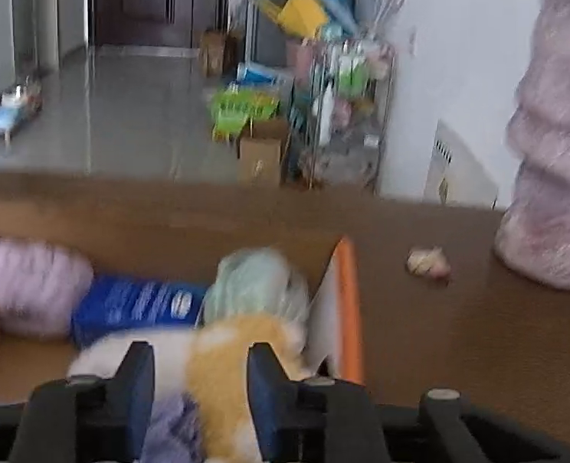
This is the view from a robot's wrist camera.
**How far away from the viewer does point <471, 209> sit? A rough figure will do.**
56 centimeters

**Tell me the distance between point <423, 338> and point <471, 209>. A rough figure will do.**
23 centimeters

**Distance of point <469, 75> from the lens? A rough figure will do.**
123 centimeters

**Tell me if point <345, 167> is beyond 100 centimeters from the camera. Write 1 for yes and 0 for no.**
1

